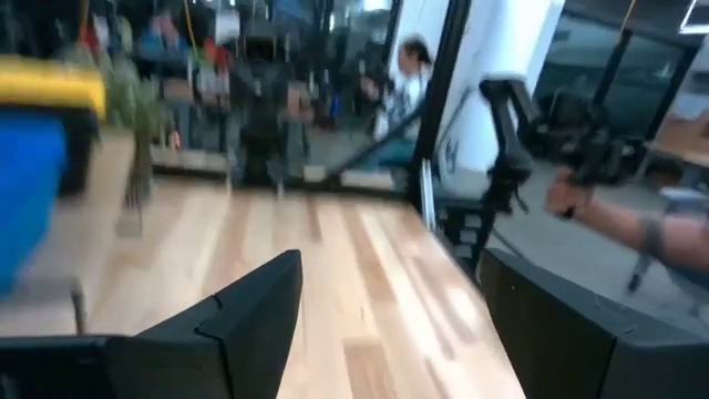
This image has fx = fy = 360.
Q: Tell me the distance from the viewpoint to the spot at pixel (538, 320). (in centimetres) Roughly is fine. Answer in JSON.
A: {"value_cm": 8}
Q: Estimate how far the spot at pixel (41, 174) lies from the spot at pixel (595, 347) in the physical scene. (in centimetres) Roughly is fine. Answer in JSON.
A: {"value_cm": 28}
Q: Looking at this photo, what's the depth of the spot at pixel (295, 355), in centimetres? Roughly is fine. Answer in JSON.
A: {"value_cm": 38}
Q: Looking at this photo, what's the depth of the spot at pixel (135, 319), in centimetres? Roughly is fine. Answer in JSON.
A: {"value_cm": 38}
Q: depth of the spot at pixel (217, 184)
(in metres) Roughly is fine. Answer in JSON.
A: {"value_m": 0.77}
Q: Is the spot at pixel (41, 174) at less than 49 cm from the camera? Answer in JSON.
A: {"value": true}
